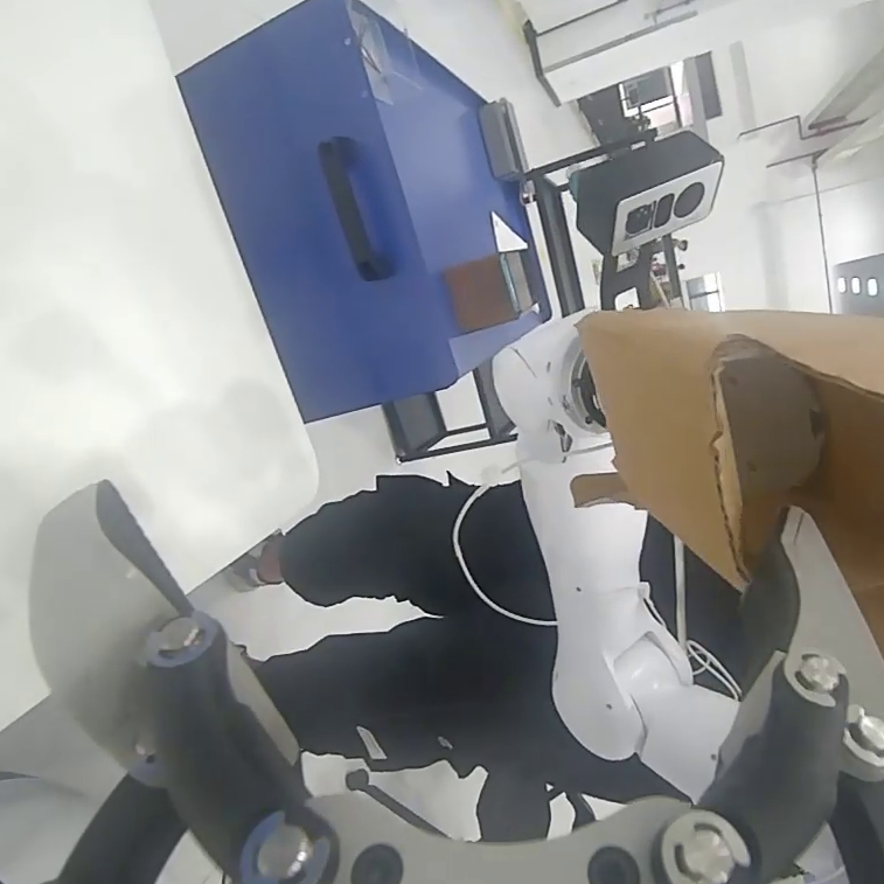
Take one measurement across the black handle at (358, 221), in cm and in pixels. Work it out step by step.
Real size ≈ 14.3 cm
Edges: (332, 138), (377, 280)
Size in the image = sqrt((377 - 332)^2 + (280 - 138)^2) = 149 px
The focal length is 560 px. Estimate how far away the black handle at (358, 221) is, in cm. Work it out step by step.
Distance = focal length * real size / size in the image = 560 * 14.3 / 149 = 53.7 cm
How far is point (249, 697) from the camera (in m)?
0.076
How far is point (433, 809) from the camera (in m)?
1.898
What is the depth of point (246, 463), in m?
0.518
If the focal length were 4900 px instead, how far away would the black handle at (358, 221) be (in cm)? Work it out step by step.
Distance = focal length * real size / size in the image = 4900 * 14.3 / 149 = 470.3 cm
